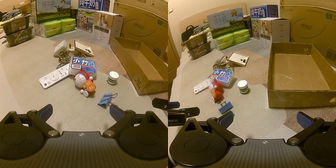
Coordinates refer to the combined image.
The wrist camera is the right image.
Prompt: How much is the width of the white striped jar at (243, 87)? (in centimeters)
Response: 2.9

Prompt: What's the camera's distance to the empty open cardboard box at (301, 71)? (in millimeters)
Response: 356

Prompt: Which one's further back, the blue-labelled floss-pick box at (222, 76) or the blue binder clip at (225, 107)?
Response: blue-labelled floss-pick box

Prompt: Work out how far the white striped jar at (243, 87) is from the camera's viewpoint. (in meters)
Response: 0.279

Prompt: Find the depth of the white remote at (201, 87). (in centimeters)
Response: 32.0

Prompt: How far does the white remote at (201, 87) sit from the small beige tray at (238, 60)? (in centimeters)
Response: 20.5

